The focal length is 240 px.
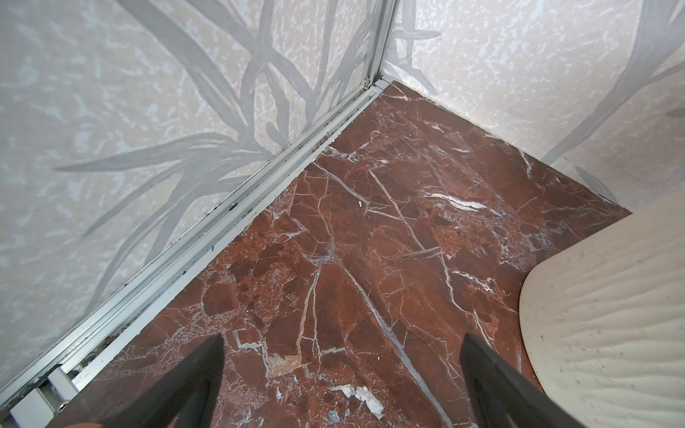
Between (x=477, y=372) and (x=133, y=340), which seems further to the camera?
(x=133, y=340)

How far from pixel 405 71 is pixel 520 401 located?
1.855ft

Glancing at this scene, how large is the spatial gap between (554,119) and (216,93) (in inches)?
21.10

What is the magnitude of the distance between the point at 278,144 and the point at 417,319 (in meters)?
0.33

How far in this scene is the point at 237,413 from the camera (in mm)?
220

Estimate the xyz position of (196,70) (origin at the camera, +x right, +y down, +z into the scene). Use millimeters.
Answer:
(-144, -133, 240)

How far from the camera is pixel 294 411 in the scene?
0.741 feet

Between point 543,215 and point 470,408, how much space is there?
296 mm

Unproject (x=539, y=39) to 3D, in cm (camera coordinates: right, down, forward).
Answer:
(30.5, -24.9, 36.8)

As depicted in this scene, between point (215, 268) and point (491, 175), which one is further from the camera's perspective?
point (491, 175)

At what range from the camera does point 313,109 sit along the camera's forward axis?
1.493 ft

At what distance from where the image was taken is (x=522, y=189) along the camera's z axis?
1.320 ft

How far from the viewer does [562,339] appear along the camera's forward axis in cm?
23.7

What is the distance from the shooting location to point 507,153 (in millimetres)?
439

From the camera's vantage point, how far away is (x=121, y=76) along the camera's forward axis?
0.633ft

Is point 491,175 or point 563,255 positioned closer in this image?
point 563,255

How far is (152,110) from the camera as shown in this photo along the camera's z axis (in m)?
0.23
